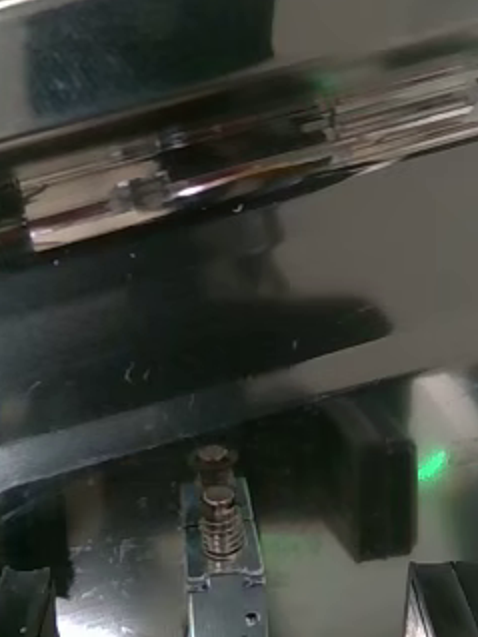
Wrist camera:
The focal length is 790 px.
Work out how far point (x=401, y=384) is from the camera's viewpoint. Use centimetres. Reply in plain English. 11.1 cm, roughly.
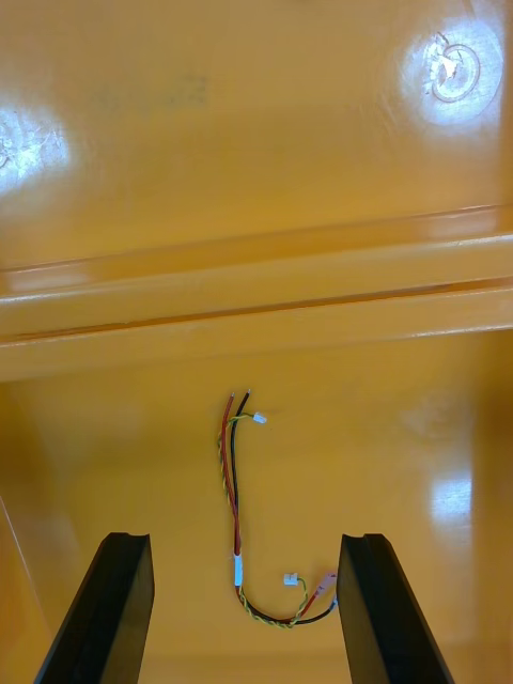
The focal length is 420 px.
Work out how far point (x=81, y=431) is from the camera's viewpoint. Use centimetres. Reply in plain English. 23.6 cm, roughly.
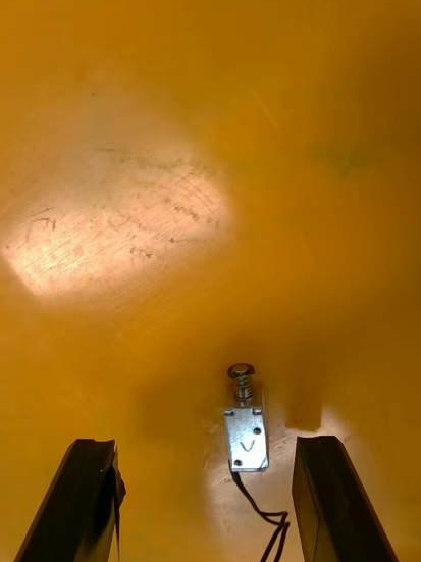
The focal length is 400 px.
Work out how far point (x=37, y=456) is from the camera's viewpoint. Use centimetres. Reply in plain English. 12.8 cm, roughly.
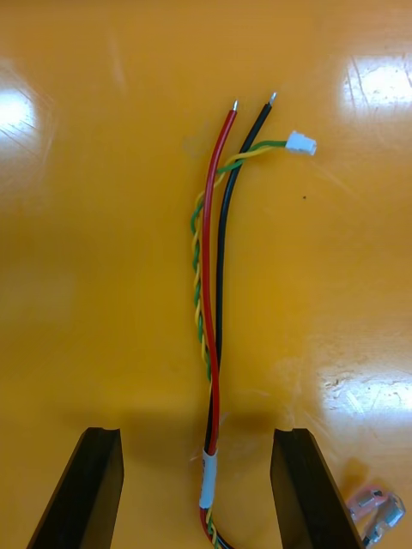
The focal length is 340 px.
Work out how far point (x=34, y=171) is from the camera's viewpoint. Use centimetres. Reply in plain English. 8.7 cm, roughly.
